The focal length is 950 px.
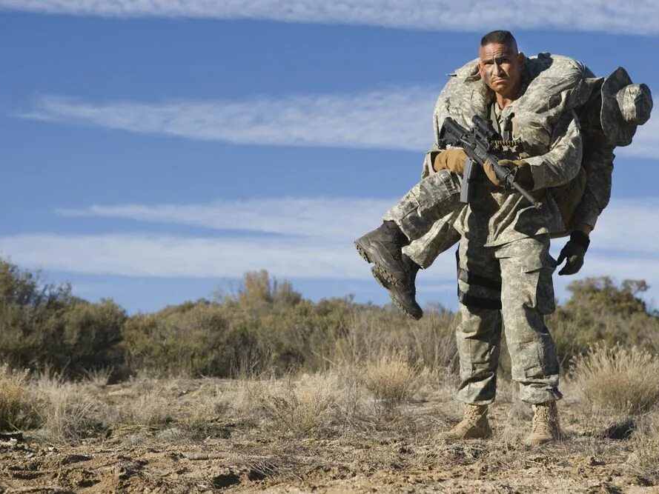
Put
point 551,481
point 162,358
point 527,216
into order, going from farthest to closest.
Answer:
point 162,358 > point 527,216 > point 551,481

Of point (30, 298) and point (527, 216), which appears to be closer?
point (527, 216)

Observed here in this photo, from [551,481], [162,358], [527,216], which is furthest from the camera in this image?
[162,358]

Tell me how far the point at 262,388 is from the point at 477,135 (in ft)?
13.1

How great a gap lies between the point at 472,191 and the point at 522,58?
3.78 feet

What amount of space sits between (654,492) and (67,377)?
368 inches

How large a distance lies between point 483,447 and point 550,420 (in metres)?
0.62

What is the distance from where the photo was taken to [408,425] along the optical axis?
7.88 metres

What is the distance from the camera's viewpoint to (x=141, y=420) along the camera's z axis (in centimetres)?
849

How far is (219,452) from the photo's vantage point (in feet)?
20.6

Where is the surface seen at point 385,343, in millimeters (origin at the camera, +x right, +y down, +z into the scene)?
(776, 1345, 13248)

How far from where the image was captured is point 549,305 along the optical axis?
671cm

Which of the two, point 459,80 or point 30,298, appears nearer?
point 459,80

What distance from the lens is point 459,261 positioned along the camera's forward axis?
23.4ft

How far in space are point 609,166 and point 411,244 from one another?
1646mm

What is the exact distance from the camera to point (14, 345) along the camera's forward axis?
548 inches

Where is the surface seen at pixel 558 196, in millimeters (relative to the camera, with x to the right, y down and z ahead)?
(1687, -371, 7000)

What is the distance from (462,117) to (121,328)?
11127 mm

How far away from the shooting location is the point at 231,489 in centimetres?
516

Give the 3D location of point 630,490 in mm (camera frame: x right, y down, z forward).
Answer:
(1618, 1311, 5112)

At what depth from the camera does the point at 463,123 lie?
272 inches

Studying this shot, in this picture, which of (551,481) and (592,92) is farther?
(592,92)

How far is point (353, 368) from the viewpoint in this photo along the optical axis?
10.7m
